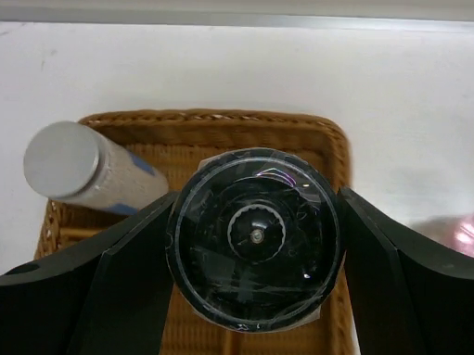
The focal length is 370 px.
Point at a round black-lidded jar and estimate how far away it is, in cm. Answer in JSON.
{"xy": [255, 249], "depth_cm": 11.7}
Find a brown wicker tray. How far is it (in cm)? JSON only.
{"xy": [172, 139], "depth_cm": 40.4}
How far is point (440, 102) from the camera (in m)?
0.42
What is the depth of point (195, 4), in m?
0.49
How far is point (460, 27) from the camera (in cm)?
45.2
